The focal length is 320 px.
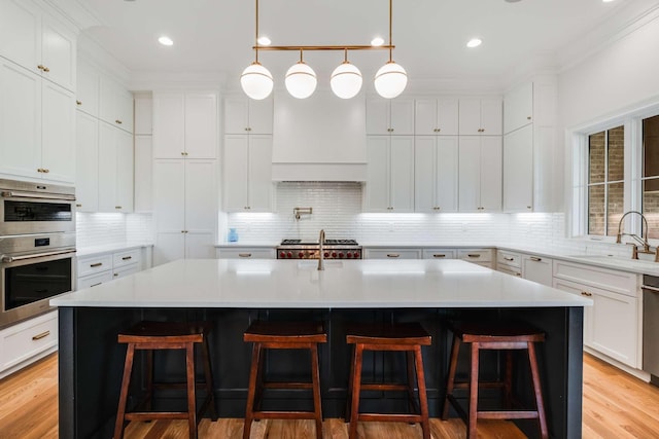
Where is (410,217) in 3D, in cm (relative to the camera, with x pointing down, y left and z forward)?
(-3, -119, 468)

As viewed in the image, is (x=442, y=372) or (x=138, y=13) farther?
(x=138, y=13)

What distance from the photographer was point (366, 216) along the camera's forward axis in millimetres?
4691

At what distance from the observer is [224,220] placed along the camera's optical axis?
4.46 m

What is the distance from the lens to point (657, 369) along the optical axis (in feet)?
7.61

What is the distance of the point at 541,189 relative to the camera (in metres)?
3.80

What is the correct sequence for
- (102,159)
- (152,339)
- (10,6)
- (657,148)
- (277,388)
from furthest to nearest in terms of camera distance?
(102,159)
(657,148)
(10,6)
(277,388)
(152,339)

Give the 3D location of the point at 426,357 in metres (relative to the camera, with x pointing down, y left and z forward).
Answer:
(0.84, -0.59, 1.93)

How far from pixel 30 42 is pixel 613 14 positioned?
198 inches

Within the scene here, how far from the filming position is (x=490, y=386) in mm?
1921

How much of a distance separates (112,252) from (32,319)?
109 centimetres

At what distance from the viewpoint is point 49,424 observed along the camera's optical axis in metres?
1.94

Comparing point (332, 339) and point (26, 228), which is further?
point (26, 228)

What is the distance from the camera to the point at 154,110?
418 cm

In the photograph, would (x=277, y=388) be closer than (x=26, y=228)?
Yes

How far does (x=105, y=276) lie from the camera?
352 centimetres

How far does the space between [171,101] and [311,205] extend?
2309 millimetres

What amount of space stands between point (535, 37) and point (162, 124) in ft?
14.7

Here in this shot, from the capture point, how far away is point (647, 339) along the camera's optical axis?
7.80ft

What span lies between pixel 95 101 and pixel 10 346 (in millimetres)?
2638

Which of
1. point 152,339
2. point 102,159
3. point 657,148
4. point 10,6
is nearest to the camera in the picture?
point 152,339

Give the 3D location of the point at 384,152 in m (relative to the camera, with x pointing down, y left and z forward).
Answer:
(-0.92, -0.76, 4.36)

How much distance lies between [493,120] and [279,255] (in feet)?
11.3
